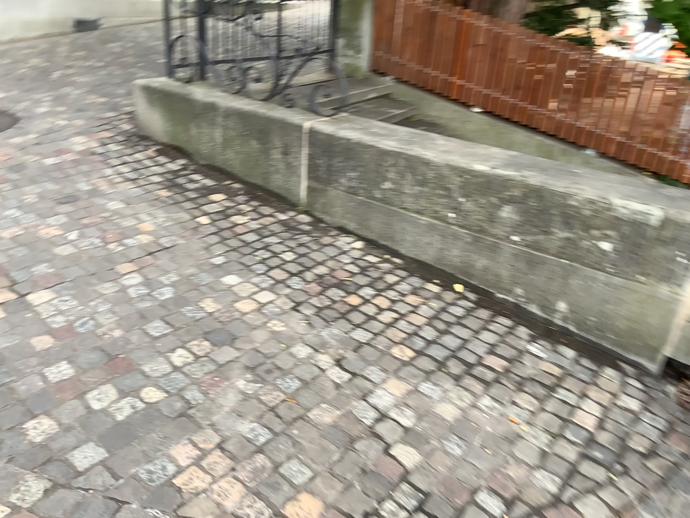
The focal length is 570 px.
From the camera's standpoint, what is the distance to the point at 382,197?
10.4ft

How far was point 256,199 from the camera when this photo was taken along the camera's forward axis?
362 centimetres

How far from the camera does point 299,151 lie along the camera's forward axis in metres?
3.41

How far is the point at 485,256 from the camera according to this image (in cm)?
291

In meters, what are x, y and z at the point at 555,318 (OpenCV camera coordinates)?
(1.05, 0.29, 2.78)

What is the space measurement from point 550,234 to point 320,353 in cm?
122

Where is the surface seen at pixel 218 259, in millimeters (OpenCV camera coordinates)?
(-622, -2, 2934)

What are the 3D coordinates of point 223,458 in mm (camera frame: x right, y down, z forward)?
(-363, 625, 1794)

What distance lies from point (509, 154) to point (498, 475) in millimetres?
1703

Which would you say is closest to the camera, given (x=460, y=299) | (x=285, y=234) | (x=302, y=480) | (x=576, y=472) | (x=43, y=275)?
(x=302, y=480)

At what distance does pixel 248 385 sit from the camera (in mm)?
2109

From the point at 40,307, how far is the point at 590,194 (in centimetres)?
239

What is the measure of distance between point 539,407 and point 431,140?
1.53 meters

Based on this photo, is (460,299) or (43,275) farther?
(460,299)

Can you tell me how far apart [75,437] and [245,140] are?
228 cm

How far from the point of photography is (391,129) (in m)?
3.28

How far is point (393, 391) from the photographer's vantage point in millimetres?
2191

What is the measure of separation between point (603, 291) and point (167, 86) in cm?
314

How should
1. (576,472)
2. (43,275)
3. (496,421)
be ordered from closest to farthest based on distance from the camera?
1. (576,472)
2. (496,421)
3. (43,275)

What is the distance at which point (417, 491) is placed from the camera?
1.77 meters

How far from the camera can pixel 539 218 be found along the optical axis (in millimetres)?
2691

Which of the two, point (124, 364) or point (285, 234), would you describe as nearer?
point (124, 364)

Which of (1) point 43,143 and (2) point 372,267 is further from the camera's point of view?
(1) point 43,143
